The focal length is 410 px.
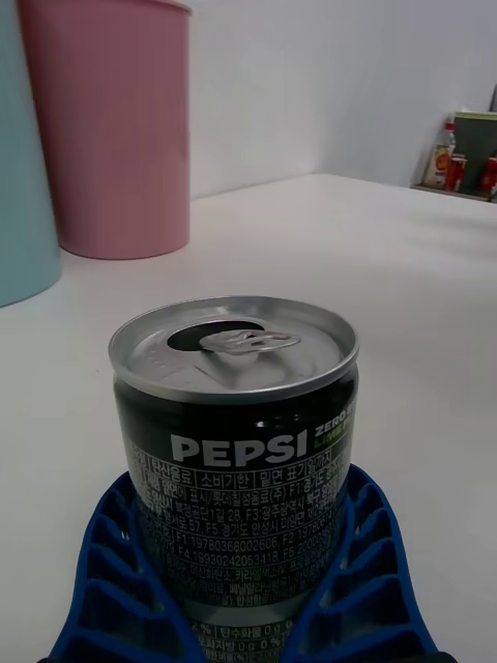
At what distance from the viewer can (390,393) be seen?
0.261 meters

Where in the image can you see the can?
(235, 445)

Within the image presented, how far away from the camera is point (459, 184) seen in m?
1.473

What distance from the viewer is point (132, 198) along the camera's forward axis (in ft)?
1.314

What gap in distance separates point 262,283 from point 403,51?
978mm

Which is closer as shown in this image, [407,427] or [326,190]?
[407,427]

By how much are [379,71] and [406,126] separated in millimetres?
289

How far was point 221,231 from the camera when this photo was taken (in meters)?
0.526

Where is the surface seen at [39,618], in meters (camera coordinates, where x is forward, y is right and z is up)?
(0.143, -0.073, -0.101)

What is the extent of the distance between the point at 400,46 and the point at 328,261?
34.29 inches

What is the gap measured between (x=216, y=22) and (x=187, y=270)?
0.406 meters

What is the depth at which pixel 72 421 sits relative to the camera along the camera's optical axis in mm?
227

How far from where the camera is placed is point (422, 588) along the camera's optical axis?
15.7cm

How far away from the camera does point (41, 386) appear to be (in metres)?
0.251

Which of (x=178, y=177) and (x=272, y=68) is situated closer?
(x=178, y=177)

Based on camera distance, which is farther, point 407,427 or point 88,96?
point 88,96

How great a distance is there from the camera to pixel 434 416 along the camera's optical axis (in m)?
0.244

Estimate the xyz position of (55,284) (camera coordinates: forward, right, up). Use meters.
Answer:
(0.375, -0.177, 0.046)
